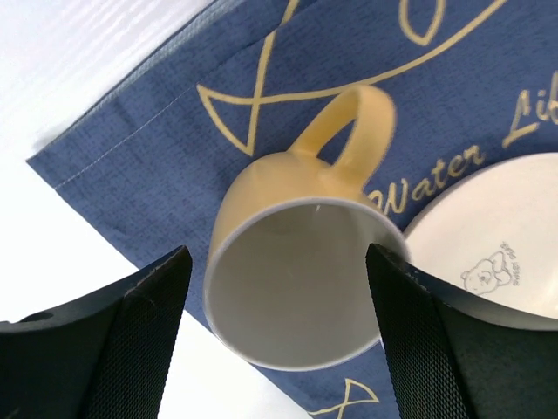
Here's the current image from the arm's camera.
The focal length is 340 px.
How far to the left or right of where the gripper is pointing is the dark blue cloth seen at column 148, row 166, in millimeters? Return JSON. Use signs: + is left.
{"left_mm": 76}

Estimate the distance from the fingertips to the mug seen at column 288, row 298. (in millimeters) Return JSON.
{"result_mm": 35}

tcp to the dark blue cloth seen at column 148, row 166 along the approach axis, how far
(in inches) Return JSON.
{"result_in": 2.6}

